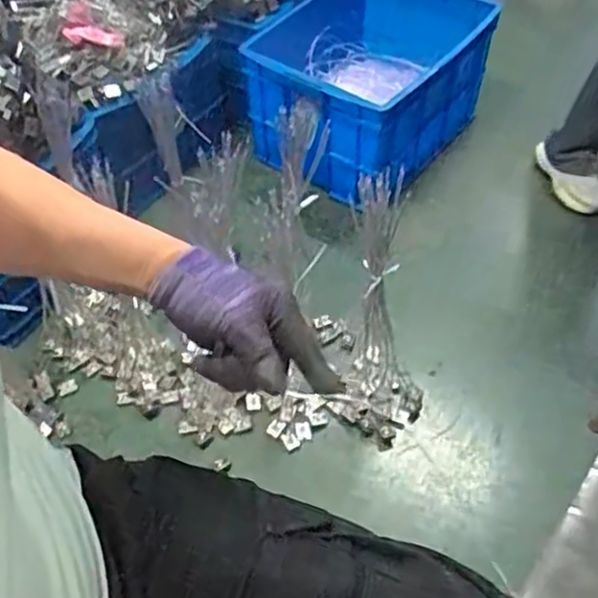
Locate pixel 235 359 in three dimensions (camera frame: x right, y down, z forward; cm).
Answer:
(-4.6, 4.3, 48.7)

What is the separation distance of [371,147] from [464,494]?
0.736 meters

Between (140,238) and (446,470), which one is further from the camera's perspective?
(446,470)

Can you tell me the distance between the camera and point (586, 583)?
427mm

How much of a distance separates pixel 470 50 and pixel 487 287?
0.598 m

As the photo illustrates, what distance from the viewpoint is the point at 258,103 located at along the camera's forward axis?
1.579 meters

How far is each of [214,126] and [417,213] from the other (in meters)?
0.557

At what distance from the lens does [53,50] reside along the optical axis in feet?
4.692

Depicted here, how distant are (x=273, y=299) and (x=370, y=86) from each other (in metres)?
1.395

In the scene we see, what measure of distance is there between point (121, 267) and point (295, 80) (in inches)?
43.12

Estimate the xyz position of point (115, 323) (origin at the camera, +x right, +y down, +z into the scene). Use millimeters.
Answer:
(-378, 49, 1382)

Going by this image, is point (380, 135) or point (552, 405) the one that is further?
point (380, 135)

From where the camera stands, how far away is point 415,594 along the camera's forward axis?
0.502m

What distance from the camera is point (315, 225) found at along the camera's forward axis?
1743 millimetres

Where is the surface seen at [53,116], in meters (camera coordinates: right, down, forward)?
(-0.439, -0.326, 1.182)

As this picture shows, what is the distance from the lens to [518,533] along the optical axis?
1.169 m

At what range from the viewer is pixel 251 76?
1545mm

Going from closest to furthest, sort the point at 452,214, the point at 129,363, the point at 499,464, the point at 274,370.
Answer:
the point at 274,370
the point at 499,464
the point at 129,363
the point at 452,214

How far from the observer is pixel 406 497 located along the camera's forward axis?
1.231 meters

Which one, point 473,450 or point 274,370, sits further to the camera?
point 473,450

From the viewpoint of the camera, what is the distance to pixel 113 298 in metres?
1.410

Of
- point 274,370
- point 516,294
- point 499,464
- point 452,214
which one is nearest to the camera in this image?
point 274,370
